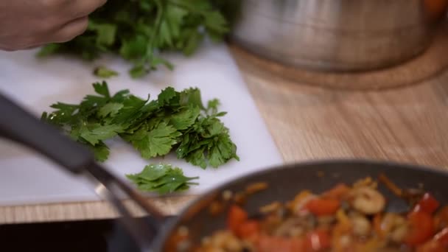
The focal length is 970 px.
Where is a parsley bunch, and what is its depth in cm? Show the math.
Location: (149, 124)
Edge pixels: (43, 113), (228, 135)
Size in pixels = √((228 − 43)² + (135 − 113)²) = 186 px
Physical size ≈ 17.2 cm
Depth = focal length × physical size / size in pixels = 970 × 17.2 / 186 = 89.7 cm
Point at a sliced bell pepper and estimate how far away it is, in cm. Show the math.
Location: (419, 228)
Edge pixels: (413, 245), (424, 211)
Size in pixels = √((424 − 413)² + (245 − 211)²) = 36 px
Physical size ≈ 2.7 cm
Depth = focal length × physical size / size in pixels = 970 × 2.7 / 36 = 72.8 cm
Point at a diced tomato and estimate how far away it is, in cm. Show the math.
Location: (323, 206)
Edge pixels: (305, 206), (340, 205)
Size in pixels = √((340 − 305)² + (206 − 205)²) = 35 px
Physical size ≈ 2.7 cm
Depth = focal length × physical size / size in pixels = 970 × 2.7 / 35 = 74.8 cm
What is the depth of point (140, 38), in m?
1.057
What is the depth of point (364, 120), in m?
0.977
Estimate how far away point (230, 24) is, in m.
1.105
